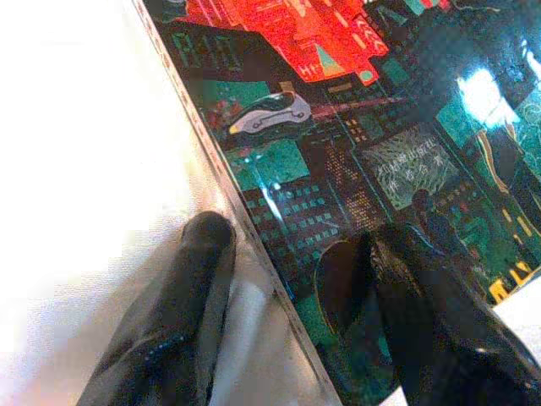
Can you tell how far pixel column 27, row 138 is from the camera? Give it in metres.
Approximately 0.093 metres.
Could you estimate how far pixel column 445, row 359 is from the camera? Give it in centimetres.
The depth is 6.0 centimetres.
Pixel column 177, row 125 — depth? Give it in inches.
Around 4.0 inches.
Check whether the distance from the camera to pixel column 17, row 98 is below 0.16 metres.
Yes.
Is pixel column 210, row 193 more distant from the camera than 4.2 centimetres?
Yes.
